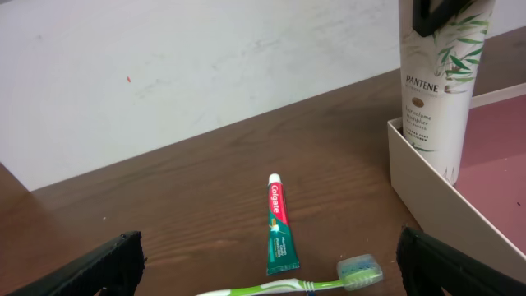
Q1. Picture a shutter sliding up over the image from the bottom. Which gets covered first: the toothpaste tube at (x=282, y=262) or the bottle at (x=445, y=25)? Format: JSON
A1. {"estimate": "the toothpaste tube"}

Q2. Packing a shelf left to right in the order shown in the photo, does the bottle at (x=445, y=25) go in after or before the toothpaste tube at (x=282, y=262)? Format: JSON
A2. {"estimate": "after"}

Q3. True or false: from the camera, it is false that the bottle at (x=445, y=25) is right of the toothpaste tube at (x=282, y=262)? Format: JSON
A3. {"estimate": "false"}

Q4. If you stood where the camera is, facing the same way, which way, right or left, would you turn your head to look straight at the toothbrush at (x=360, y=274)? Format: JSON
A4. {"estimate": "right"}

Q5. If this photo were converted to a disparity image with closer points shown lighter, which would be darker, the toothpaste tube at (x=282, y=262) or the bottle at (x=445, y=25)? Format: JSON
A5. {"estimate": "the toothpaste tube"}

